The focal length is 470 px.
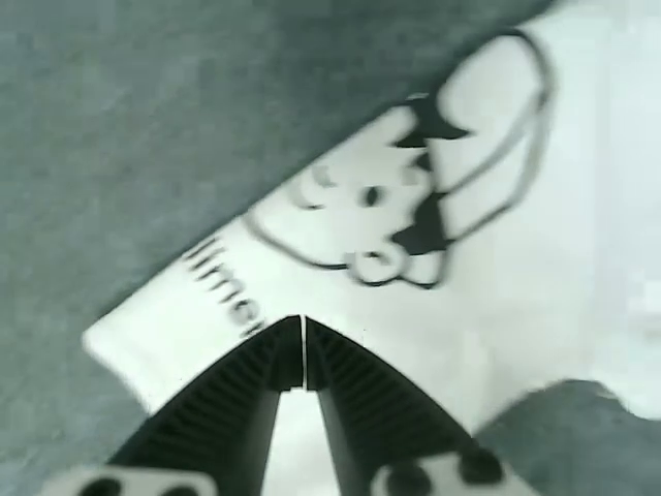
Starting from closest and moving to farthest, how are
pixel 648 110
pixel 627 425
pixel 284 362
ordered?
1. pixel 284 362
2. pixel 648 110
3. pixel 627 425

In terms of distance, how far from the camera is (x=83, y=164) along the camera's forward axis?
232 millimetres

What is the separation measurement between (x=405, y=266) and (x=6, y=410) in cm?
23.3

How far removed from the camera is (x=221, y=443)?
0.086 m

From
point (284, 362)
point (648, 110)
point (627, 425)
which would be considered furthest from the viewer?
point (627, 425)

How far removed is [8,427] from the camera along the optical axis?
26.0 centimetres

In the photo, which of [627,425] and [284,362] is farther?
[627,425]

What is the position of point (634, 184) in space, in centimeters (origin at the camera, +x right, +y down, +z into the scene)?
(13.3, -2.8, 20.4)

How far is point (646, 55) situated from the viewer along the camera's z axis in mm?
195

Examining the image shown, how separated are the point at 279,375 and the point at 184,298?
0.133m

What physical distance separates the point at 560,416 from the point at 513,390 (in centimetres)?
2.5

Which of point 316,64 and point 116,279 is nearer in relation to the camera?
point 316,64

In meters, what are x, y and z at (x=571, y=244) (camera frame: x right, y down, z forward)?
(0.109, -0.002, 0.211)

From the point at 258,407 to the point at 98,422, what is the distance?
0.655 ft

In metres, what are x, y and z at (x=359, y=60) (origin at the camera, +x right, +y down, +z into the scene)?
(0.014, -0.084, 0.209)

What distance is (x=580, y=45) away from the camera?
198 mm

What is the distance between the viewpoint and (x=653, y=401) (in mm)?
218

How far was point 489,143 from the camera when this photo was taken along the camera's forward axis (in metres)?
0.207

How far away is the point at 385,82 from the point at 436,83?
22 millimetres

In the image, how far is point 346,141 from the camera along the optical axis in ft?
0.705

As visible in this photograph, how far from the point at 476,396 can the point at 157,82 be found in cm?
21.4

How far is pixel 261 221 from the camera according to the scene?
0.223 m
